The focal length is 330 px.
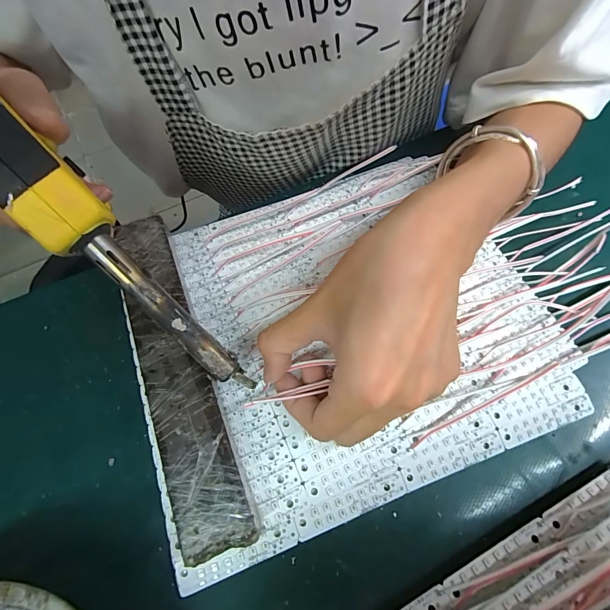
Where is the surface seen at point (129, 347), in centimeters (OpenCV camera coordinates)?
(-10.9, 2.7, 20.6)

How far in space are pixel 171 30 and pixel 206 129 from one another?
5.1 centimetres

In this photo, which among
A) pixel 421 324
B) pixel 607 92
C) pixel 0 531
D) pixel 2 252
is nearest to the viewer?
pixel 421 324

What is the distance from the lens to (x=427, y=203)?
0.145 metres

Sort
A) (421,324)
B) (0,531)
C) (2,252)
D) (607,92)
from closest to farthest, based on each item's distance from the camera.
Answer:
(421,324) < (0,531) < (607,92) < (2,252)

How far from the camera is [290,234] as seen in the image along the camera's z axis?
234 millimetres

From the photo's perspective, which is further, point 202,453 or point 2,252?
point 2,252

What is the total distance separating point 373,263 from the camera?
0.140 metres

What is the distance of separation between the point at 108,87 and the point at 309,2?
15.7 cm

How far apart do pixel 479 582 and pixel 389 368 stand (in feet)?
0.371

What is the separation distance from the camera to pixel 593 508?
0.160 meters

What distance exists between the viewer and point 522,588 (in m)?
0.138

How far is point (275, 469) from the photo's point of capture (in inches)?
6.69

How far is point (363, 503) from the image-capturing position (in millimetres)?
168

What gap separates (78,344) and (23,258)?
1.262 metres

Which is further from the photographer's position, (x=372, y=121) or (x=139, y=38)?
(x=372, y=121)

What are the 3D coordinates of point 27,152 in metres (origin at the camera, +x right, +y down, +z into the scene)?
(-0.104, -0.057, 0.127)

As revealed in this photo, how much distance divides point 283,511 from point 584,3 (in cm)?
28.1

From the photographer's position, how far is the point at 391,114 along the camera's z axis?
0.222 meters

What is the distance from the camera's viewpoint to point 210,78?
0.647 ft

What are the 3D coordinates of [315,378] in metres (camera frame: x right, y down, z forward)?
(0.006, 0.040, 0.177)

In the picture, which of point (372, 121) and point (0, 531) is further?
point (372, 121)

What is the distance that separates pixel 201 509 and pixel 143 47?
0.234 m
